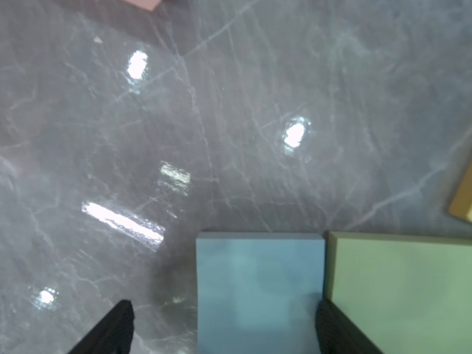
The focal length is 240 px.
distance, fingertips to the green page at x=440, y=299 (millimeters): 84
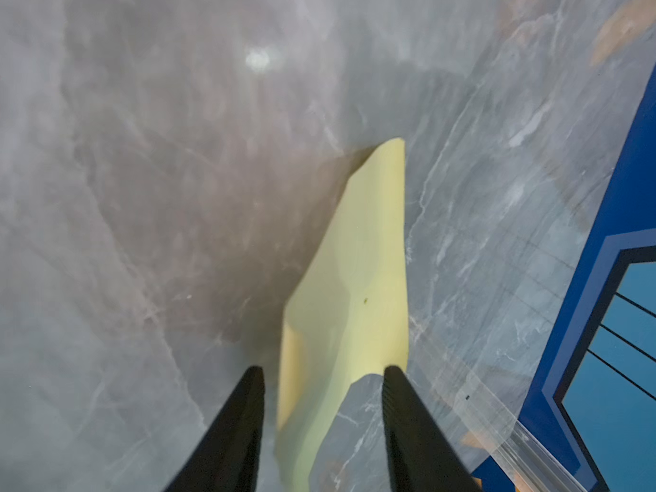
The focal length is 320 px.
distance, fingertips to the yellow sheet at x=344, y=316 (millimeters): 27
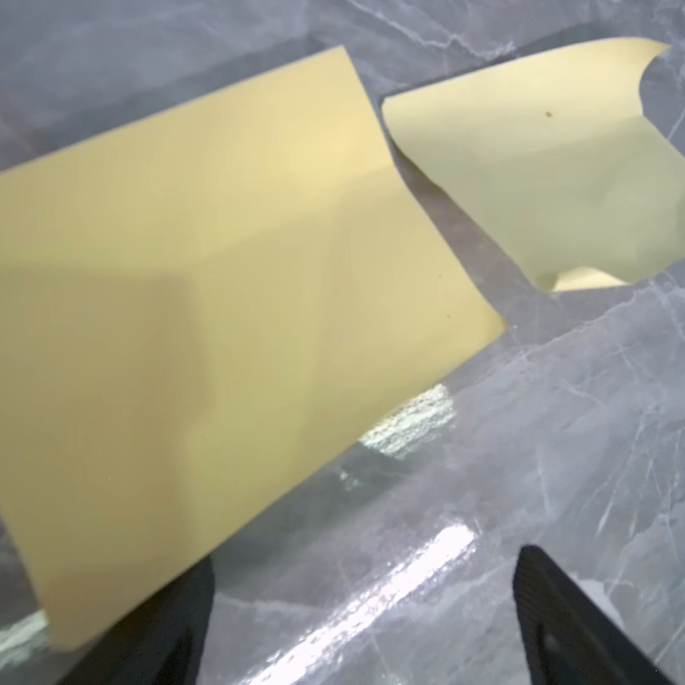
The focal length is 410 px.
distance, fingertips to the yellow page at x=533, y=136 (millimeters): 124
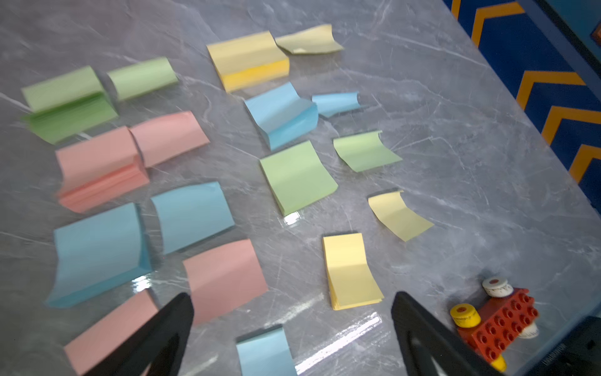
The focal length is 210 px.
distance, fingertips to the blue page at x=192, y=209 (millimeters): 195
